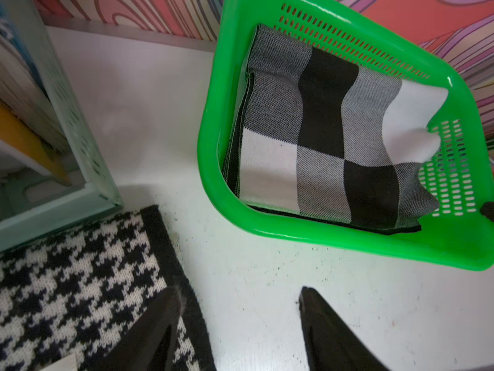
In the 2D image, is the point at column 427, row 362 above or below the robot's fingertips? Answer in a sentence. The point at column 427, row 362 appears below the robot's fingertips in the 2D image.
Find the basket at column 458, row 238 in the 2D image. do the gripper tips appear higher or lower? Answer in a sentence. The gripper tips are lower in the 2D image.
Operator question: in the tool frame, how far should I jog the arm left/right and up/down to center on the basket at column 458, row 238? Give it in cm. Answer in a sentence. Shift 29.3 cm right and 9.8 cm down.
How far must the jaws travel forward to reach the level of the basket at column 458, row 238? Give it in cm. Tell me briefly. Roughly 15.1 cm.
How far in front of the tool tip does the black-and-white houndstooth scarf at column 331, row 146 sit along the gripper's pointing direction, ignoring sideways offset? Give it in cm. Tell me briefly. 21.5 cm more.
